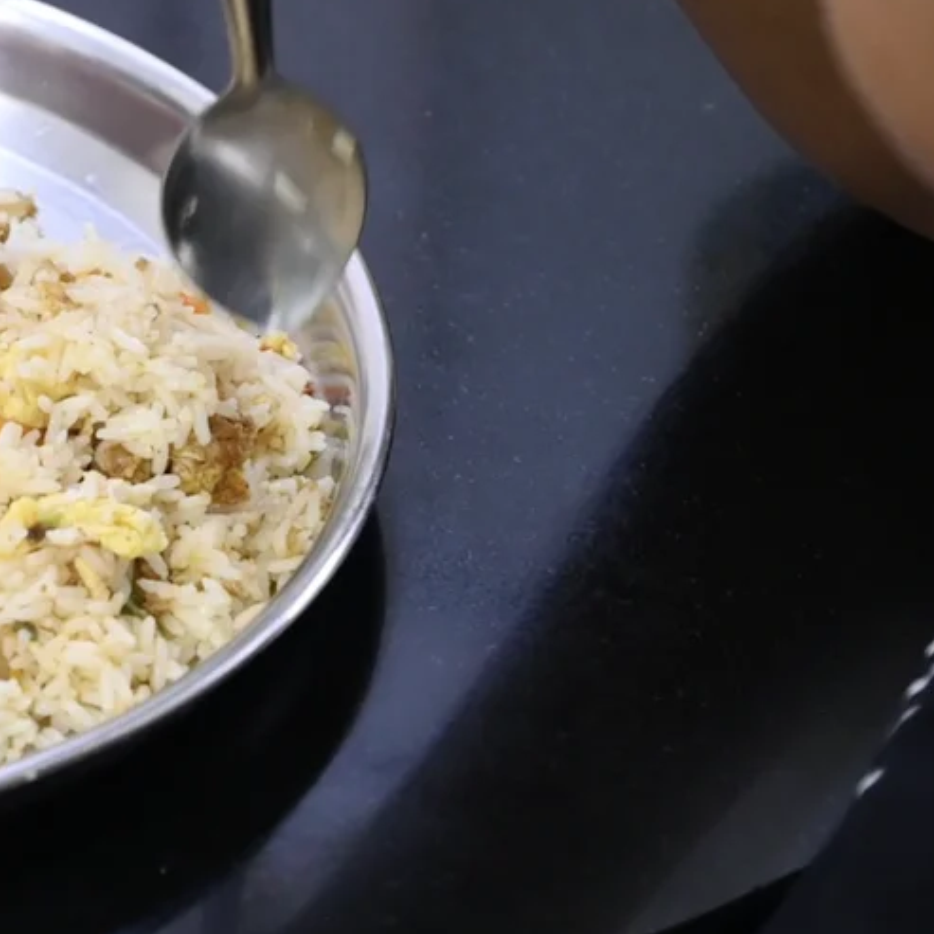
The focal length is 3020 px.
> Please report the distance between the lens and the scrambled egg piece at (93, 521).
59.8 cm
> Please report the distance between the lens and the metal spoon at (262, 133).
60.5 cm
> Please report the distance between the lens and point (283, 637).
60.4 cm
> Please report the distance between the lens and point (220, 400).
63.2 cm
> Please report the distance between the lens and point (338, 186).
60.9 cm
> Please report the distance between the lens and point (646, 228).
71.8 cm
